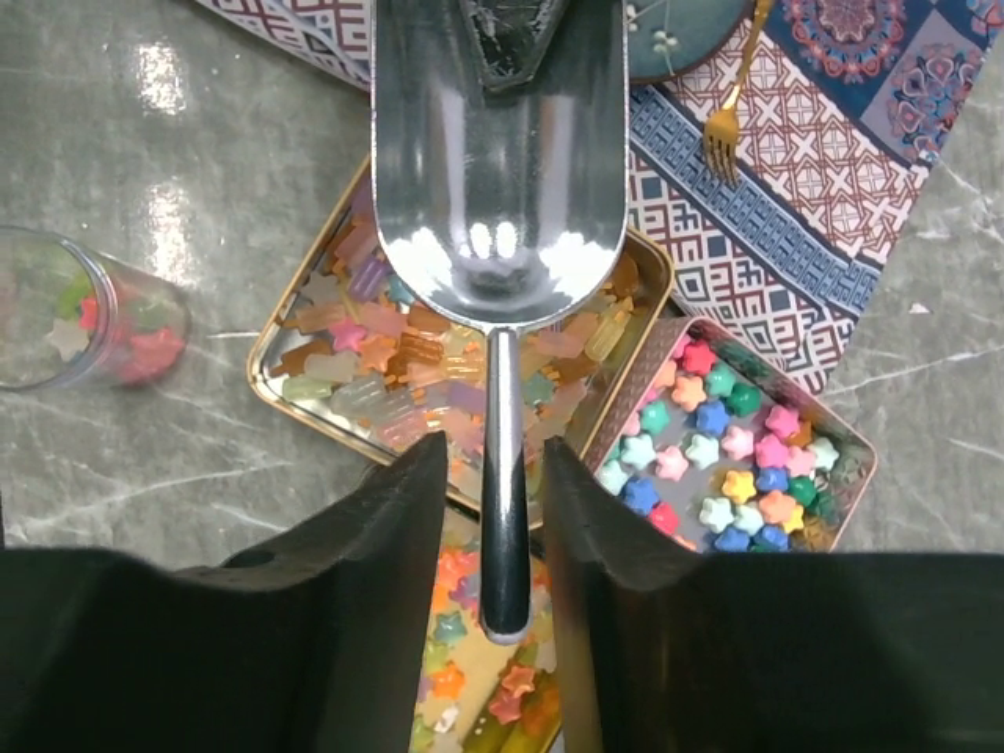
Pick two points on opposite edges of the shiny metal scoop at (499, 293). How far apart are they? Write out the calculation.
Real size ≈ 13.1 cm
Edges: (499, 93), (499, 642)
Size in pixels = 642 − 93 = 549 px
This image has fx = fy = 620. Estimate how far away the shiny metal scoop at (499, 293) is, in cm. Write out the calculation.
Distance from the camera = focal length × real size / size in pixels = 620 × 13.1 / 549 = 14.8 cm
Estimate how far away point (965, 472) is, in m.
0.491
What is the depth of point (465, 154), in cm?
15.7
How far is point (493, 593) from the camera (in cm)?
12.4
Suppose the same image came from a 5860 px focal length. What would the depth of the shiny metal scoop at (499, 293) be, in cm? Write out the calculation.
Distance from the camera = focal length × real size / size in pixels = 5860 × 13.1 / 549 = 139.8 cm
